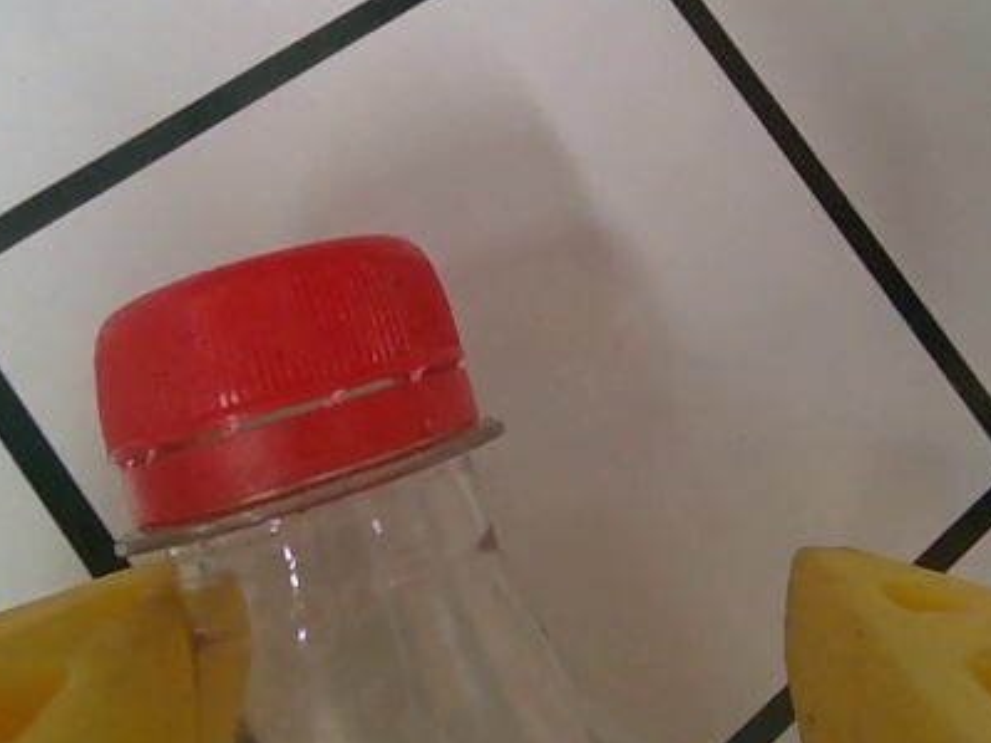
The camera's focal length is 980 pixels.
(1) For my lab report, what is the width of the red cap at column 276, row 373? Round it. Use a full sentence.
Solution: From the image, the width of the red cap at column 276, row 373 is estimated at 2 cm.
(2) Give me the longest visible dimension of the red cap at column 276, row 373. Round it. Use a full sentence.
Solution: Measured end to end, the red cap at column 276, row 373 is approximately 3 cm.
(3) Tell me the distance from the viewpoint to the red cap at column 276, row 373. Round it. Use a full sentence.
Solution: The camera is separated from the red cap at column 276, row 373 by 7 cm.
